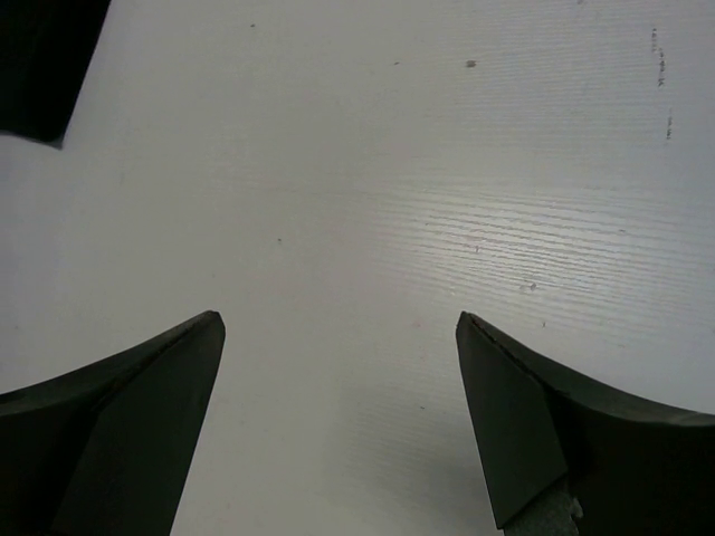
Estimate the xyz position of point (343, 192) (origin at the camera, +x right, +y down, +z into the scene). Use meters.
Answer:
(-0.011, -0.061, 0.326)

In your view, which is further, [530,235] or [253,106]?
[253,106]

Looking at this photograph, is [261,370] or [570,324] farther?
[261,370]

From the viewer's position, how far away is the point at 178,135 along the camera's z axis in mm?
409

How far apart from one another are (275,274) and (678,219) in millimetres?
263

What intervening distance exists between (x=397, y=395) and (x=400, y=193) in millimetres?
138

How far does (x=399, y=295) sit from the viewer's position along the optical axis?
297mm

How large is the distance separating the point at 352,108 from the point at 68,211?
1.118 ft

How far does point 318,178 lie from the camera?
33.6 cm

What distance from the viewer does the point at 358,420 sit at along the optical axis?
297 millimetres

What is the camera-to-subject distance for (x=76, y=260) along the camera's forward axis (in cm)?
45.0

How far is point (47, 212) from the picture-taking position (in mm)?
483

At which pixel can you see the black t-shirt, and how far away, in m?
(39, 61), 0.474 m

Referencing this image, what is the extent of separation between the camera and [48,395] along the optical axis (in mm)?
77

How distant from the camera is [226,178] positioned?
1.236 feet

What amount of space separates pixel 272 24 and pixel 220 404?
325 millimetres

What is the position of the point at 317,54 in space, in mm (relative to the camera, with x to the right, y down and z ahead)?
(-32, -179, 352)

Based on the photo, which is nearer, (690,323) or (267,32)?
(690,323)
